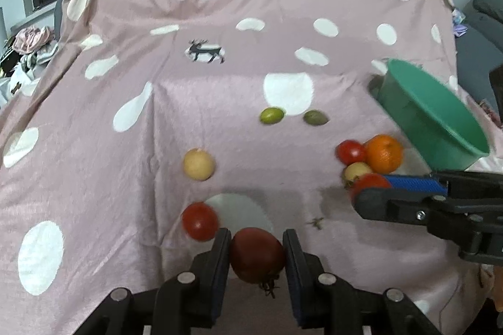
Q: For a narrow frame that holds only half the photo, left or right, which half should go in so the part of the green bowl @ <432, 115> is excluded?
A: left
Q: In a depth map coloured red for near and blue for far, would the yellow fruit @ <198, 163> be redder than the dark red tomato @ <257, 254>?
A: no
